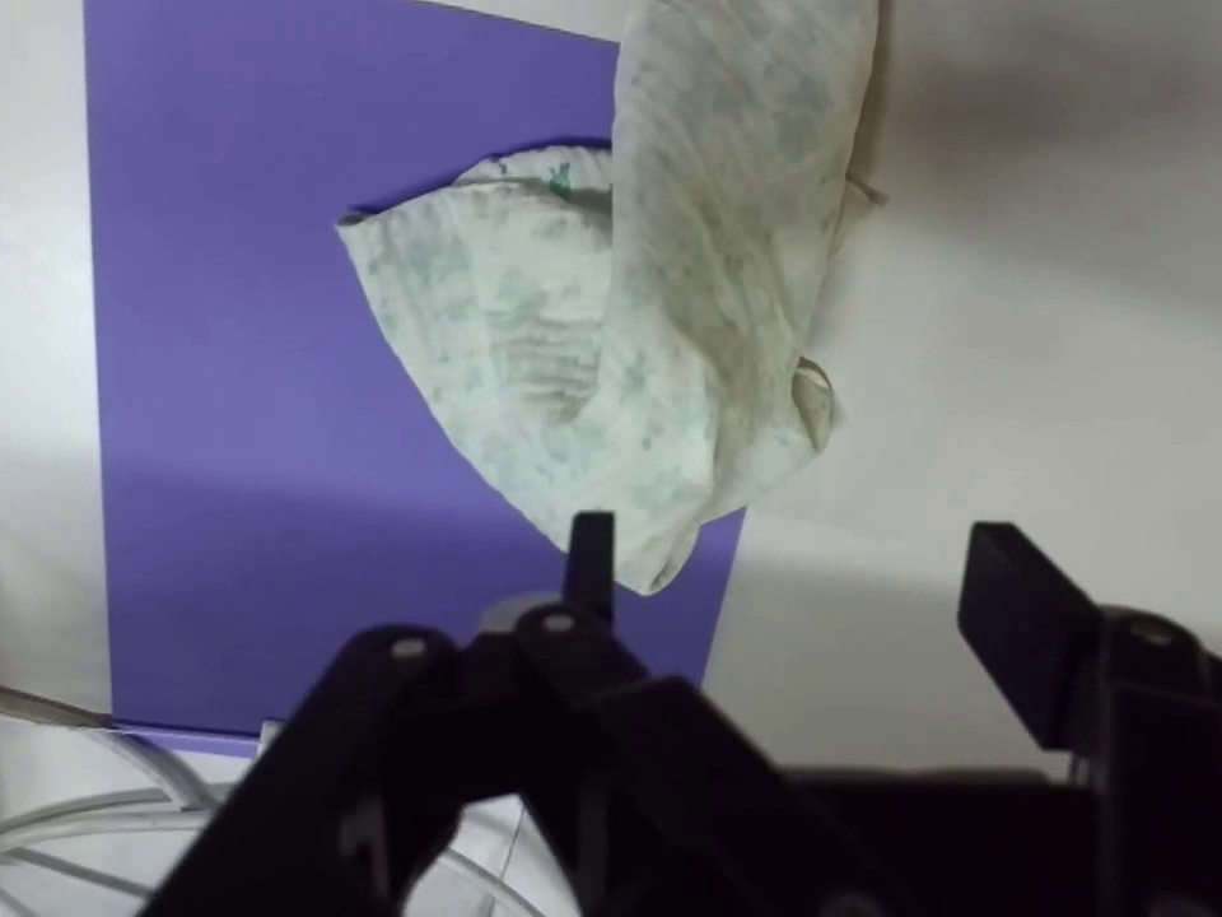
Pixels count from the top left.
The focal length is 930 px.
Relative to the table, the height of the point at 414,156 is 0.0 inches.
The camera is 14.0 inches above the table.
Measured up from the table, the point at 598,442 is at 1.8 inches.
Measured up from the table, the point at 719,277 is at 1.6 inches.
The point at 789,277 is 1.2 inches above the table.
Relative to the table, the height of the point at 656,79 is 1.1 inches.
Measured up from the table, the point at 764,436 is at 1.2 inches.
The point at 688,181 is 1.5 inches above the table.
